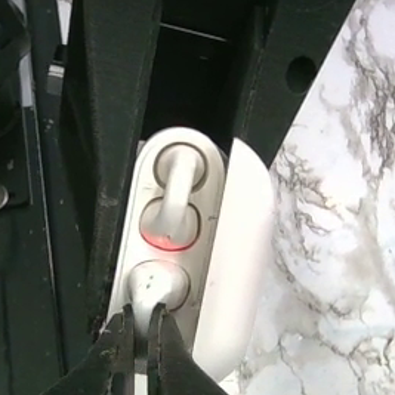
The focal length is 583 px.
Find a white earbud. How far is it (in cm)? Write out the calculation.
Location: (163, 287)
Endpoints: (132, 306), (180, 267)
Apparent size = √((180 - 132)² + (306 - 267)²) = 62 px
Actual size ≈ 1.6 cm
Distance from the camera = focal length × actual size / apparent size = 583 × 1.6 / 62 = 15.0 cm
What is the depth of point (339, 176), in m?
0.56
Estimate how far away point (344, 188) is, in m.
0.55
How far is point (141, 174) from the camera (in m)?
0.15
